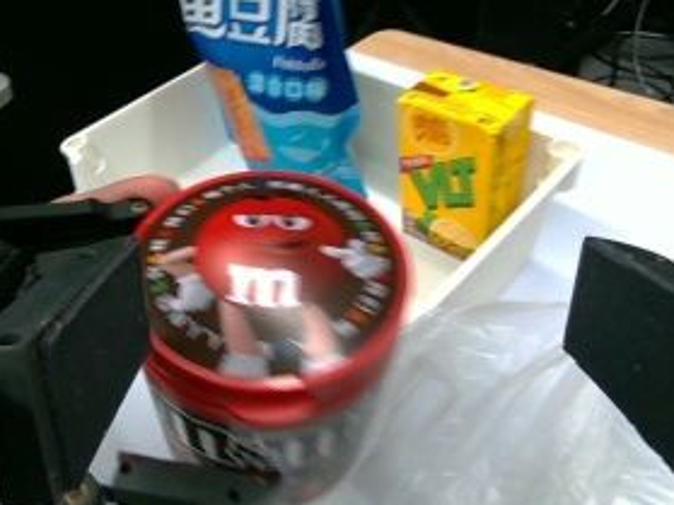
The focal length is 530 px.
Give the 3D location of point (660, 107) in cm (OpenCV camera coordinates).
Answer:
(28.1, -12.6, 46.6)

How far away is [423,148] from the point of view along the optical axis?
0.309 m

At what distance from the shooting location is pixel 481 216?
307 mm

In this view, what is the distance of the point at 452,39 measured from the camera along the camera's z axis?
153.7cm

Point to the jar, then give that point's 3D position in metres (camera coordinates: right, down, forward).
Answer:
(269, 317), at (-0.017, 0.017, 0.134)

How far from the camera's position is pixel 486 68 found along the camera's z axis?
548 mm

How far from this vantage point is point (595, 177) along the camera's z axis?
0.391m

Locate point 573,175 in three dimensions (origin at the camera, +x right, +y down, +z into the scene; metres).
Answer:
(0.131, -0.043, 0.296)

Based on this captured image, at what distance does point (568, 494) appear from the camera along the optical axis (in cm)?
21.3

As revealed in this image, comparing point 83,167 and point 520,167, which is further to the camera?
point 83,167

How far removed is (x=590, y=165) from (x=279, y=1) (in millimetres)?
256

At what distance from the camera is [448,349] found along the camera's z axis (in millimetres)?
214

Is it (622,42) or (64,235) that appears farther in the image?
(622,42)

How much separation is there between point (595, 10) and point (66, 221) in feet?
6.077

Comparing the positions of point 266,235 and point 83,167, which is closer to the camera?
point 266,235

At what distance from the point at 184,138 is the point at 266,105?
0.118 meters

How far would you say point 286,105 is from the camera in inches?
13.54

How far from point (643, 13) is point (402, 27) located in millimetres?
836
